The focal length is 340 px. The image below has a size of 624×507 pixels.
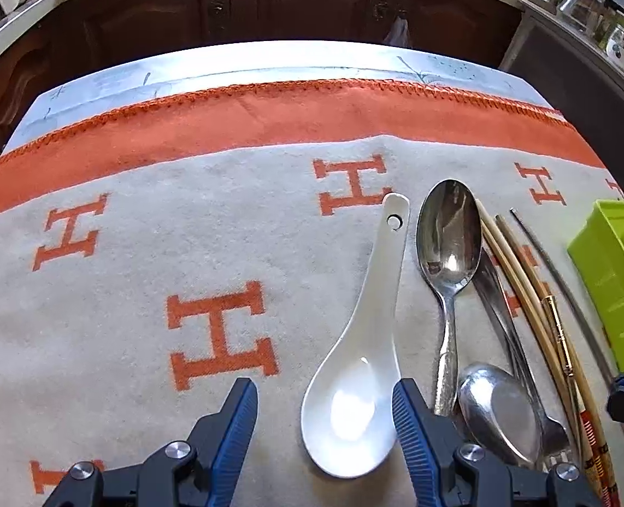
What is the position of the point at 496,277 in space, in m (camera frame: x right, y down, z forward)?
(0.106, 0.011, 0.173)

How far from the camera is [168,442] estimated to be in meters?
0.113

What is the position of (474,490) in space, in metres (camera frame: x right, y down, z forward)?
(0.037, 0.052, 0.055)

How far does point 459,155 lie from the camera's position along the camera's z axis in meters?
0.233

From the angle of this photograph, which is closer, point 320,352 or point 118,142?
point 320,352

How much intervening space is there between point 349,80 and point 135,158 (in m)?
0.190

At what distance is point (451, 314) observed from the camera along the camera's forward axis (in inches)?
6.16

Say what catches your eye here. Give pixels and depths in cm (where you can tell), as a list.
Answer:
- steel appliance (594, 95)
- white ceramic spoon (359, 368): 13.4 cm

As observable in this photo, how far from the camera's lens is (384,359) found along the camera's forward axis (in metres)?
0.135

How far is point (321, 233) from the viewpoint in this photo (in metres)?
0.177

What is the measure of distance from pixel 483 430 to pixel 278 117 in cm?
22.9

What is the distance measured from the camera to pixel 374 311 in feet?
0.460

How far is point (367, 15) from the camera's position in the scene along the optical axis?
2.106 ft

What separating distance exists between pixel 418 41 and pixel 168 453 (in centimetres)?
93.5

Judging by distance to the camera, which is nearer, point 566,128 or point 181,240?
point 181,240

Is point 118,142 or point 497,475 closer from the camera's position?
point 497,475

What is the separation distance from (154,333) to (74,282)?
2.38 inches

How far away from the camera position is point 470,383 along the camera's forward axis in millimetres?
134
